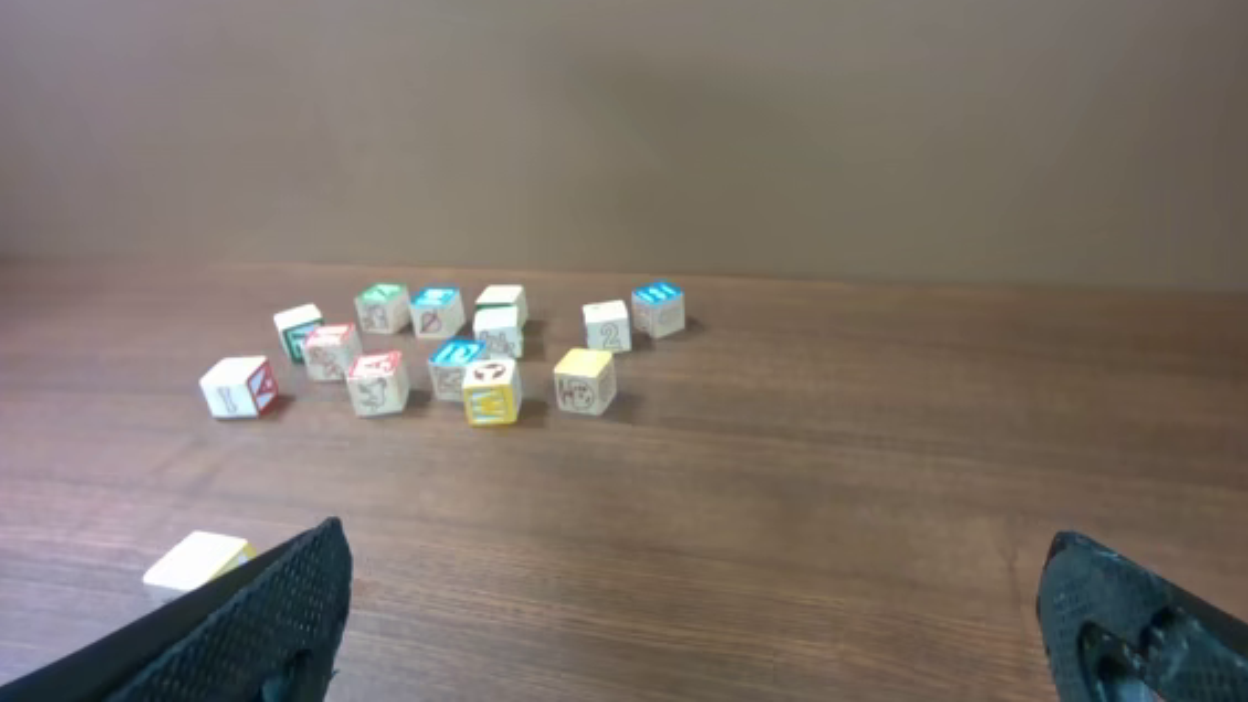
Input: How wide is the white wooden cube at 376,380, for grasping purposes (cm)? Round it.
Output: 4cm
